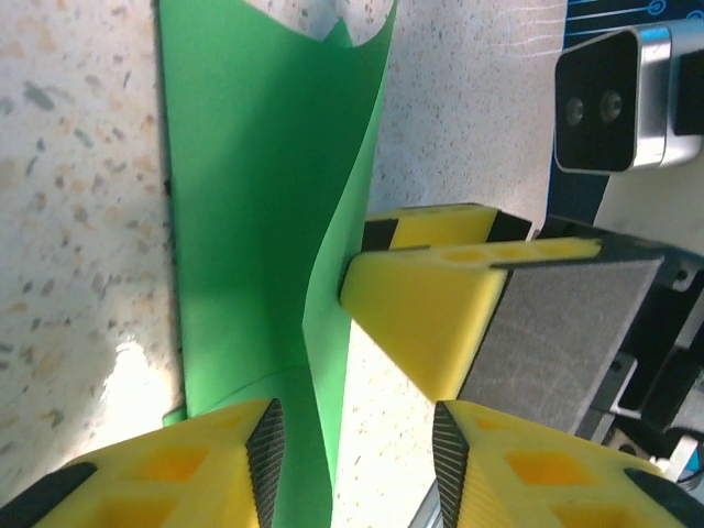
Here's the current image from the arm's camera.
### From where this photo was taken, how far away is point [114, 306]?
9.2 centimeters

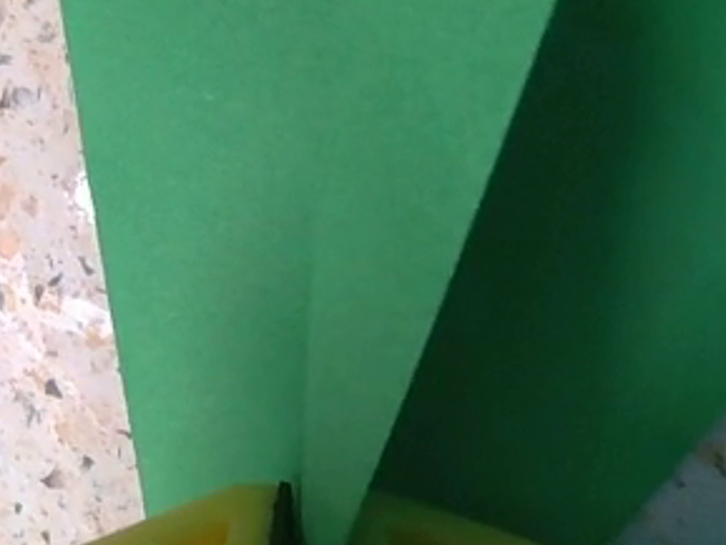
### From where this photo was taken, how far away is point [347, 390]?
8.1 centimeters

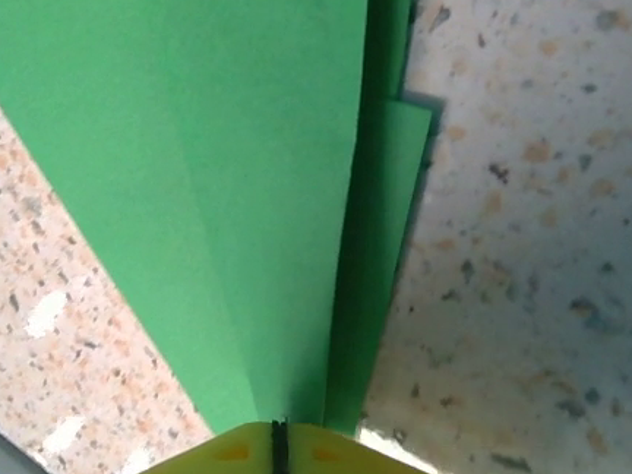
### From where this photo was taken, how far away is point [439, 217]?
8.0 centimeters

